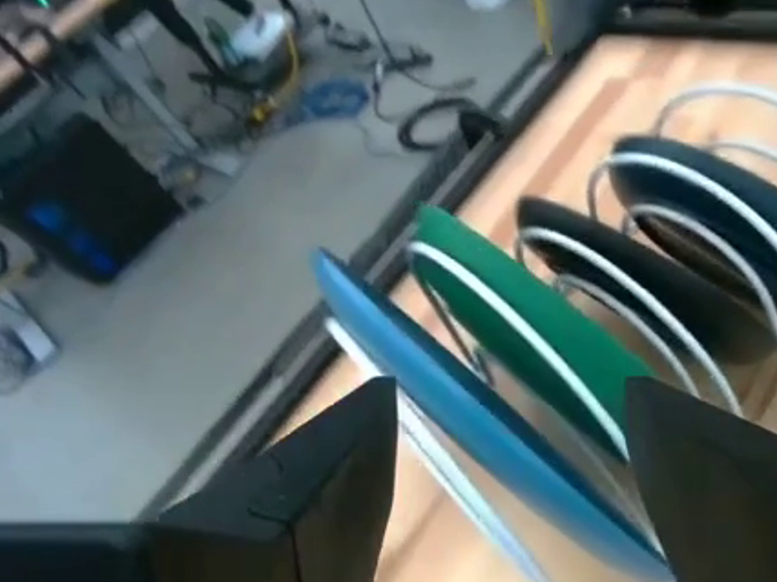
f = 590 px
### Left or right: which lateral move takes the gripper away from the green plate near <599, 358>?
left

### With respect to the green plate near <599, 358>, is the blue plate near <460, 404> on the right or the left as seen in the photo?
left

